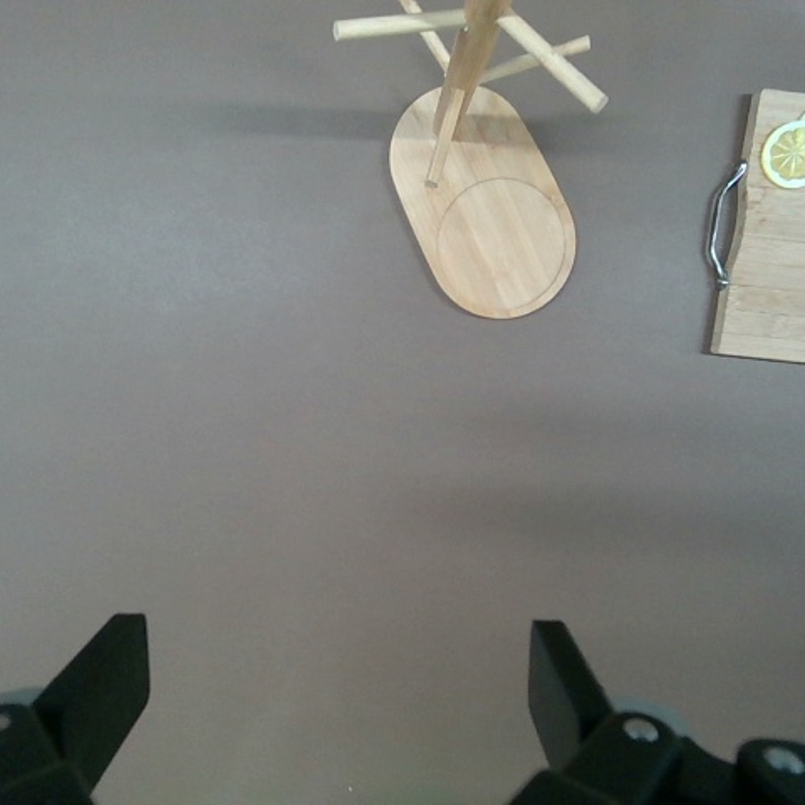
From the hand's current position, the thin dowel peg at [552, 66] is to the right.
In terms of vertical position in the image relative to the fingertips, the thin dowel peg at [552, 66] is further up.
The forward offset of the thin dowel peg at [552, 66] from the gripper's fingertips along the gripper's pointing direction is 19.3 centimetres.
